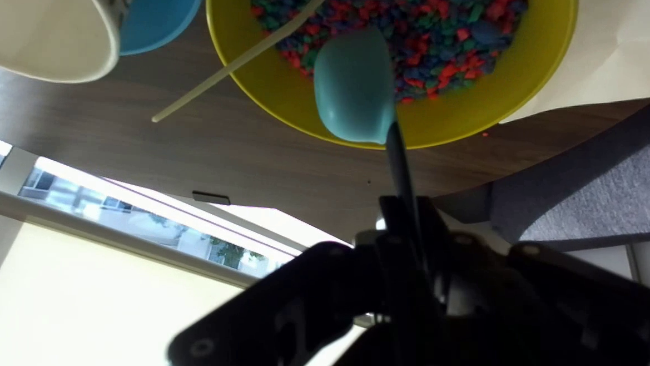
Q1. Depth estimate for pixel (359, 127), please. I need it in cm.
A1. approximately 18.6 cm

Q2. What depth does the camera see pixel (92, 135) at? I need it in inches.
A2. approximately 18.4 in

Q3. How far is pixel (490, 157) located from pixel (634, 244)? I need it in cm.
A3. approximately 129.0 cm

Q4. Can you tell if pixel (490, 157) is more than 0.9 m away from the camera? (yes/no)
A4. no

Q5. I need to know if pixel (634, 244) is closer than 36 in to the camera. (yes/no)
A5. no

